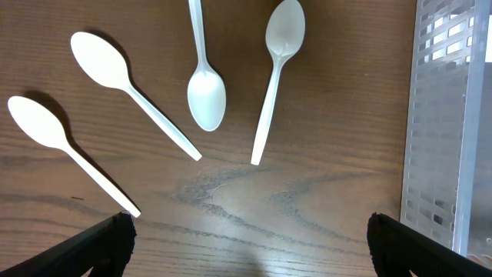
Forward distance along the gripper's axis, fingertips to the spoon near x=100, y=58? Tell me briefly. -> 18.3 cm forward.
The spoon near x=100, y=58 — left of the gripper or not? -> yep
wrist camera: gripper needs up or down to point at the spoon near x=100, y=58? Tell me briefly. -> The answer is up.
